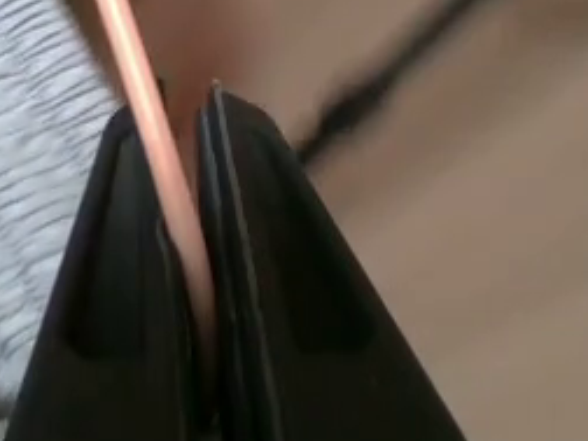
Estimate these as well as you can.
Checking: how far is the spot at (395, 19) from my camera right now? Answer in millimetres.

771 mm

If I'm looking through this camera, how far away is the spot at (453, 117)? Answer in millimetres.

848 mm

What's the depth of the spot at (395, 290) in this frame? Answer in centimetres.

107.2 cm

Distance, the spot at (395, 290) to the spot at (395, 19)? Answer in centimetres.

41.9 cm

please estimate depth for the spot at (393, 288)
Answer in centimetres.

106.9 cm

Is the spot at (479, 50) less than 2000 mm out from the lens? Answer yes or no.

yes

